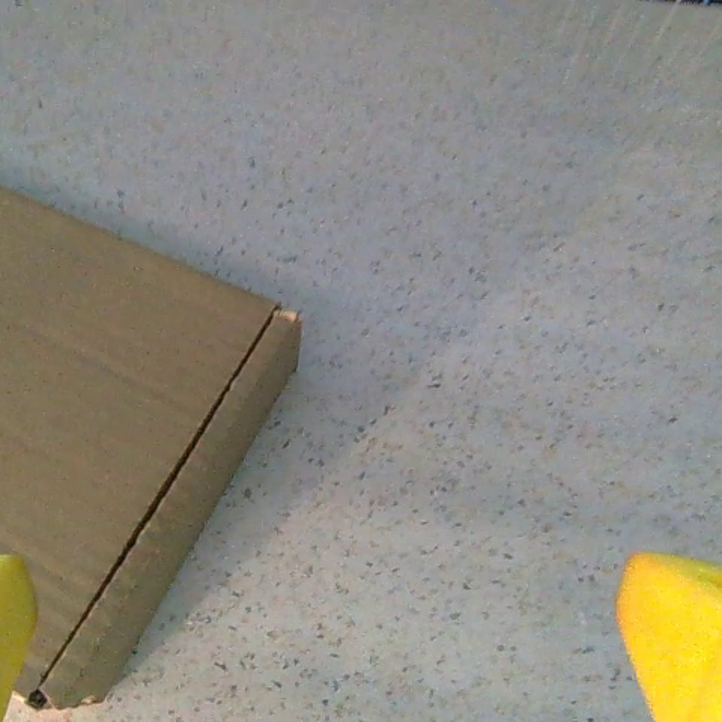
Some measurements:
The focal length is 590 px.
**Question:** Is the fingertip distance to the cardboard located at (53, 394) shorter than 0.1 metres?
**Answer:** no

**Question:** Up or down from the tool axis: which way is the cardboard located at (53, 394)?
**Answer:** down

